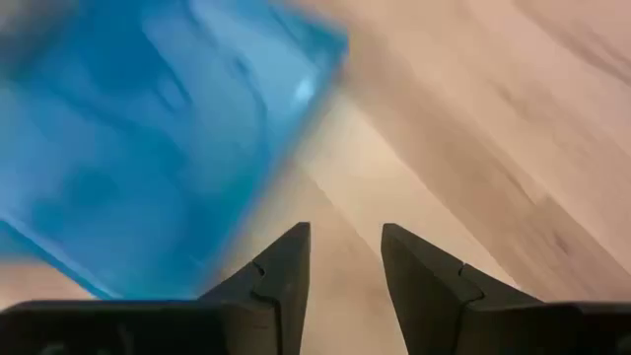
1. What's the left-right separation from the fingertips to the blue case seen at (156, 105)?
A: 10.0 cm right
B: 10.0 cm left
B
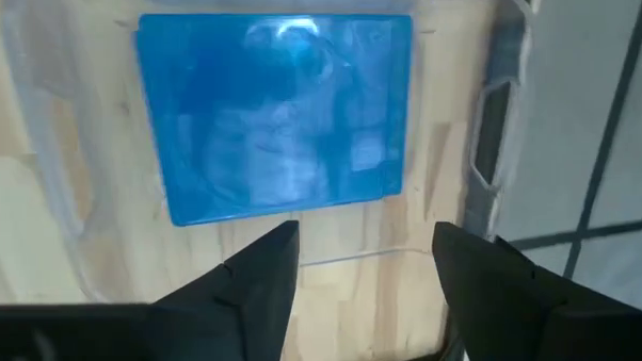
2. What's the left-right separation from the fingertips to the blue case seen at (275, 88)?
A: 5.2 cm right
B: 5.2 cm left
B
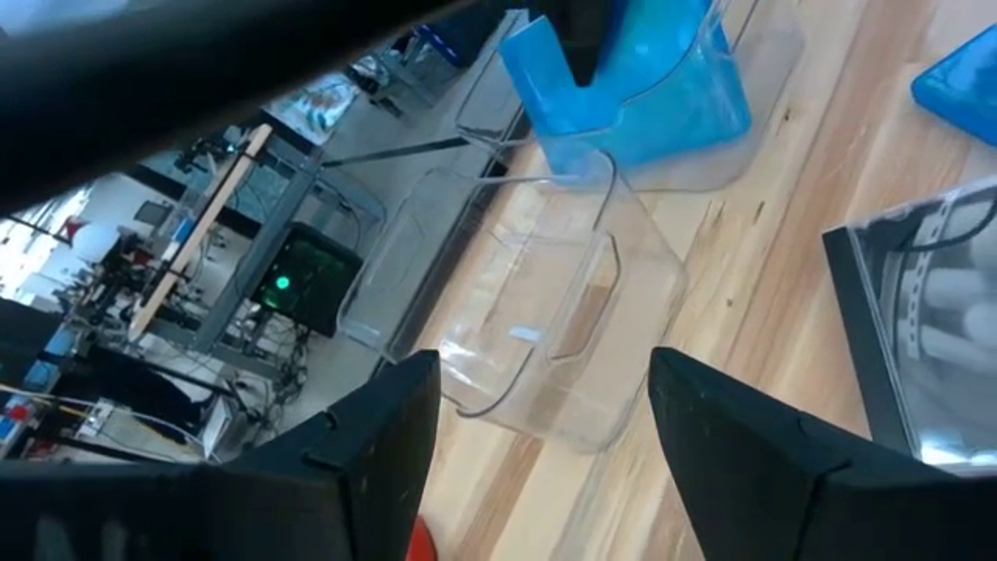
3. What's the left-right separation from the fingertips to the blue case seen at (954, 91)?
A: 23.2 cm left
B: 23.2 cm right
B
